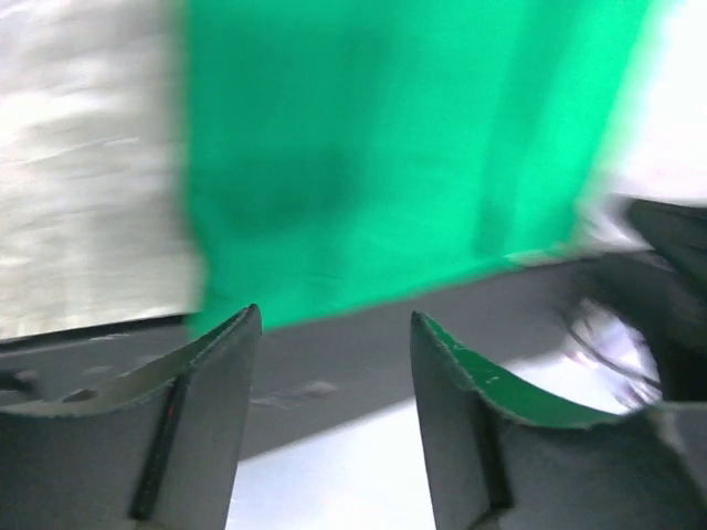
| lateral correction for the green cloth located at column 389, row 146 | right |
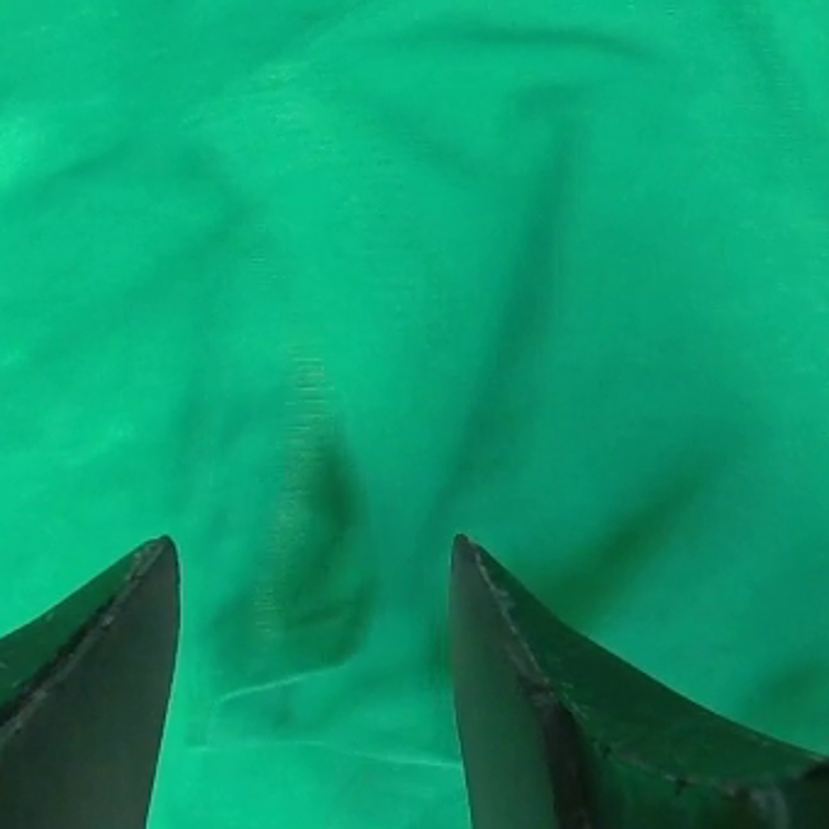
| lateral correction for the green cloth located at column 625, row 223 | right |
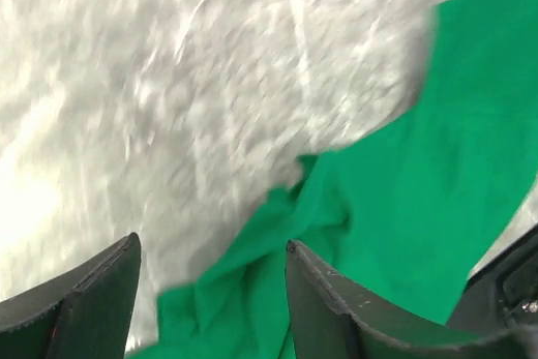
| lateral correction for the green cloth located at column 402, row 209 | right |
